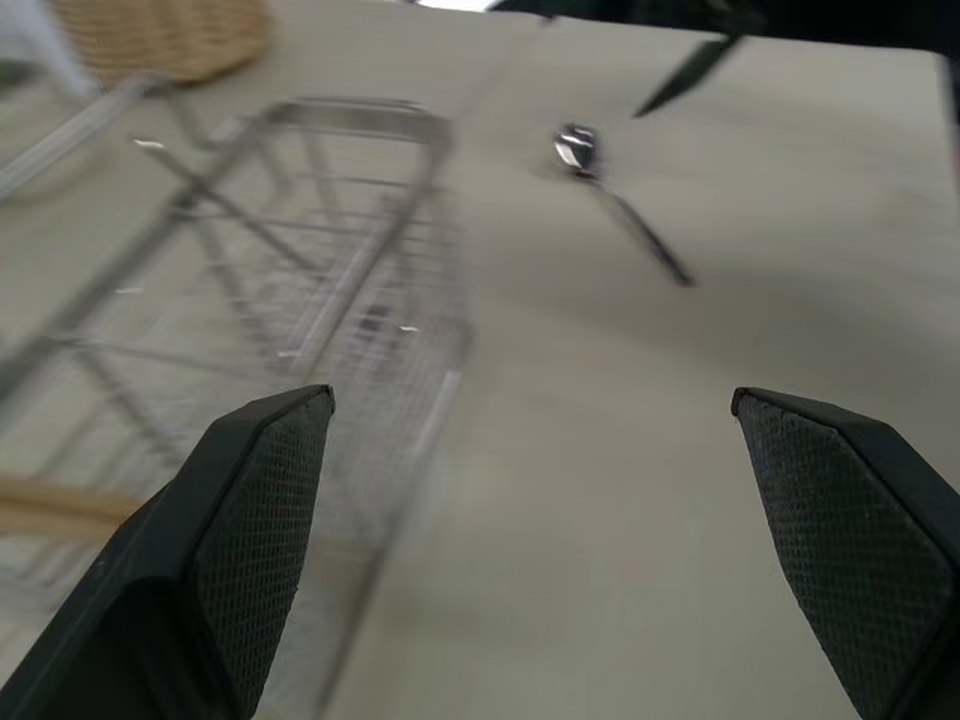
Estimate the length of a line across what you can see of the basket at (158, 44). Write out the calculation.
Physical size ≈ 17.5 cm
Edge pixels: (72, 44), (267, 44)
Apparent size = 267 - 72 = 195 px
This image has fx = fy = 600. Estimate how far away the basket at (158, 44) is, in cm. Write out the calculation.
Distance = focal length · physical size / apparent size = 600 · 17.5 / 195 = 53.8 cm
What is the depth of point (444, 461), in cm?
28.9
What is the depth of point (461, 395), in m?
0.31
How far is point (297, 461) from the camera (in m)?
0.09
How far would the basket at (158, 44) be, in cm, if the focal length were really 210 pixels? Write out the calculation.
Distance = focal length · physical size / apparent size = 210 · 17.5 / 195 = 18.8 cm
